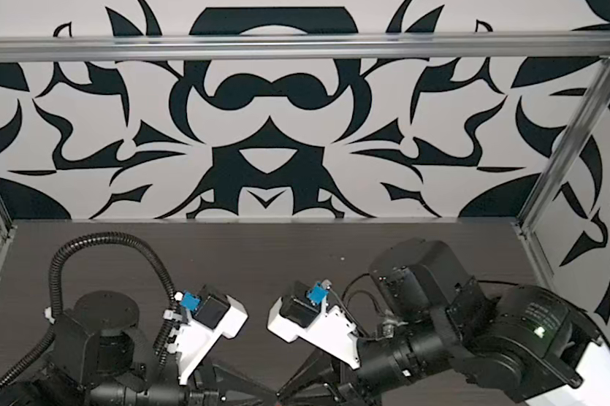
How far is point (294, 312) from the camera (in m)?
0.497
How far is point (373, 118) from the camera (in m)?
1.088
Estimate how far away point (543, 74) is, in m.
1.013
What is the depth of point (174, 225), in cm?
124.2
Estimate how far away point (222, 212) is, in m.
1.263
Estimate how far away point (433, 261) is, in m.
0.447
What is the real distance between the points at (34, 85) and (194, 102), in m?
0.294
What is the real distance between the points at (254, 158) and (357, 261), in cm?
31.2
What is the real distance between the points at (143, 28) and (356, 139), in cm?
45.7
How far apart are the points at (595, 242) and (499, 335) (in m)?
0.797
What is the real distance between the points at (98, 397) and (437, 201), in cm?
97.2
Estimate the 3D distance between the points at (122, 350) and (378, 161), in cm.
85.1
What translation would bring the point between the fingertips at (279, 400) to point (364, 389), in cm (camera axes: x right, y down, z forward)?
7.6, -2.4, -6.2
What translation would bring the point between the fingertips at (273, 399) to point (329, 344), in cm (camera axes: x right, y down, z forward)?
4.8, -6.5, -6.7
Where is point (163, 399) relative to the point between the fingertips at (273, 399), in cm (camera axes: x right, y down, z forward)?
-10.8, -1.1, -5.4
